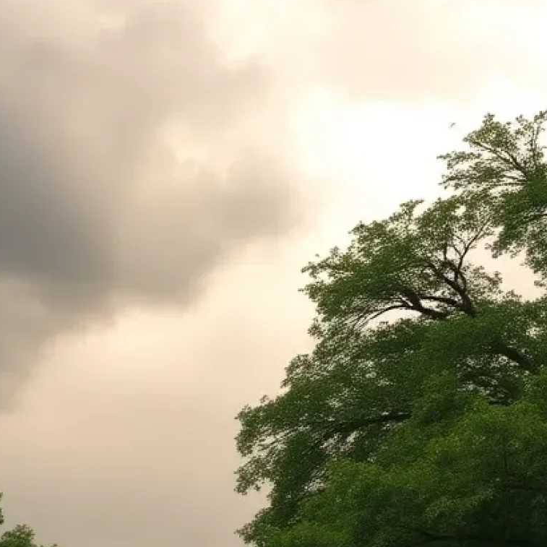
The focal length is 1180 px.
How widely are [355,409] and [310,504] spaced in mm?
4762

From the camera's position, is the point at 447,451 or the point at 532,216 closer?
the point at 447,451

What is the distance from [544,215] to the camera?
24.4 meters

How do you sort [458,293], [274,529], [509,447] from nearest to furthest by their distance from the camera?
[509,447]
[274,529]
[458,293]

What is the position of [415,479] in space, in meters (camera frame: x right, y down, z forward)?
(2.11, 3.05, 17.43)

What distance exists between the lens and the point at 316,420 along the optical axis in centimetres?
2590

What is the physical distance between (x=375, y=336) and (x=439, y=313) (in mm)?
1539

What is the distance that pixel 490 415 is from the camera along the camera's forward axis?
54.7 ft

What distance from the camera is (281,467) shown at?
26.2 m

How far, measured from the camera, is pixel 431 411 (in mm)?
21362

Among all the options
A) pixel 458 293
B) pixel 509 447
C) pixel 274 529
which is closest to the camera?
pixel 509 447

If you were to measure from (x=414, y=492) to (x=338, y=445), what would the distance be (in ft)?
29.0

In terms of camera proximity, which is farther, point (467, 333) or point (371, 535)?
point (467, 333)

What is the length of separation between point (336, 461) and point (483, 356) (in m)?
4.49

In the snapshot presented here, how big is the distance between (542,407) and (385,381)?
21.4 feet

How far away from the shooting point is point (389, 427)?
83.3 ft

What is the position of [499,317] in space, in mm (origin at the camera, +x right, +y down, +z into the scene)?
(4368, 864, 23039)

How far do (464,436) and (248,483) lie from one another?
36.5ft

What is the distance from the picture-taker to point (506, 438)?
16.6 metres

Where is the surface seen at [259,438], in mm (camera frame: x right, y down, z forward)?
(-328, 3768, 26885)

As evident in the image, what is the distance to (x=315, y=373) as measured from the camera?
88.5 ft

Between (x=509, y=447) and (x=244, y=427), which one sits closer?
(x=509, y=447)

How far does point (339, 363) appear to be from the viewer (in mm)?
26416
